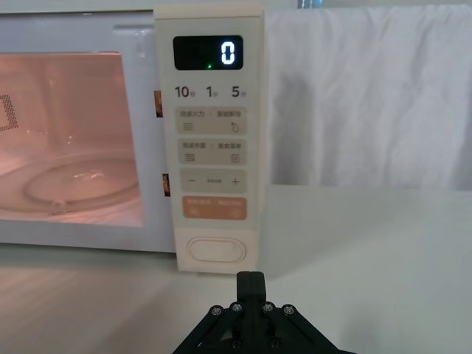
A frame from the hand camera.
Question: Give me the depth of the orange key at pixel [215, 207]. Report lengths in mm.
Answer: About 266 millimetres.

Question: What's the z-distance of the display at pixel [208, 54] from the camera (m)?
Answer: About 0.217 metres.

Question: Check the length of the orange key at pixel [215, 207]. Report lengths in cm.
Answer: About 5.9 centimetres.

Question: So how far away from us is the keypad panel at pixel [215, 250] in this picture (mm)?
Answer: About 284 millimetres.

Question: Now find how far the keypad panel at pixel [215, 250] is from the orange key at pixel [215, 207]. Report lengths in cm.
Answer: About 4.7 centimetres.

